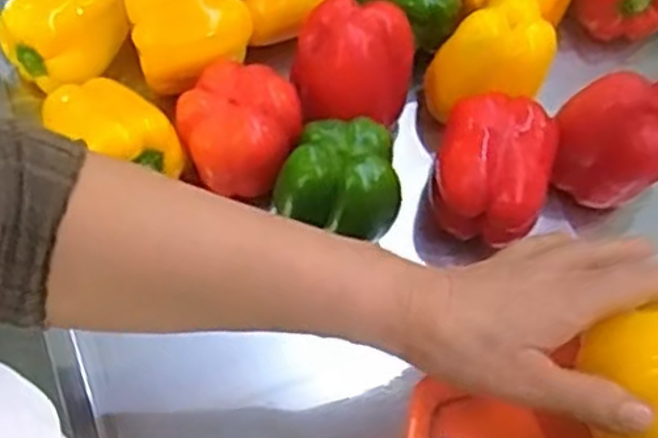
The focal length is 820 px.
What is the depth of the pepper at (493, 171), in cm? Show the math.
Opposite edges: (493, 92), (493, 249)
True size ≈ 10.8 cm
Size in pixels = 249 − 92 = 157 px
Distance = focal length × true size ÷ size in pixels = 820 × 10.8 ÷ 157 = 56.4 cm
